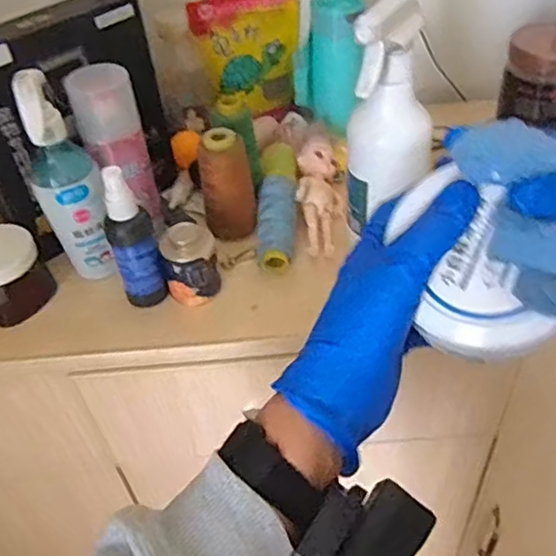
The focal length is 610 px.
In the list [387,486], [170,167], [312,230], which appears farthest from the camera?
[170,167]

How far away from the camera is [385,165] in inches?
18.44

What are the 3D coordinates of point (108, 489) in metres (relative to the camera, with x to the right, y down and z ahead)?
(-0.185, 0.230, 0.671)

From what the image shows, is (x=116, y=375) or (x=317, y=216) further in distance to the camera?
(x=317, y=216)

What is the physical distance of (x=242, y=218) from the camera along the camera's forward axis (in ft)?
1.87

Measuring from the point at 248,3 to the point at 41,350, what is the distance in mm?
417

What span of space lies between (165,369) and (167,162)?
0.23 metres

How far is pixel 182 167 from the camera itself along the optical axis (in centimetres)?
65.4

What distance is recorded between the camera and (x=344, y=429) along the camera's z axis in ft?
0.93

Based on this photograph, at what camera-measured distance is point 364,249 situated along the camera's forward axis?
13.23 inches

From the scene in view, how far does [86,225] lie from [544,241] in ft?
1.22

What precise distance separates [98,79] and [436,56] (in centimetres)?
40.6

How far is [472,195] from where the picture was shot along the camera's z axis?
1.015ft

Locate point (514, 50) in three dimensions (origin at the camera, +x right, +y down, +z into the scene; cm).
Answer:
(21.4, -20.6, 54.0)

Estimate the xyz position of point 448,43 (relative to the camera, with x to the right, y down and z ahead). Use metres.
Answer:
(0.199, -0.274, 0.698)

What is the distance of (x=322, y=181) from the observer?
0.61 meters

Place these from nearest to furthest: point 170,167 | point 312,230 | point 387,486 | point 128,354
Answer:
point 387,486 < point 128,354 < point 312,230 < point 170,167

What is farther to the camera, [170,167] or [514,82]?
[170,167]

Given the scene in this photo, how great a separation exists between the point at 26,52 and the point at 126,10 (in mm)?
96

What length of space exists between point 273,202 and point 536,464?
0.75 metres

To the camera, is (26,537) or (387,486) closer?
(387,486)

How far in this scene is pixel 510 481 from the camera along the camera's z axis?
1058 millimetres

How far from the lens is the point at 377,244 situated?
33.0 cm
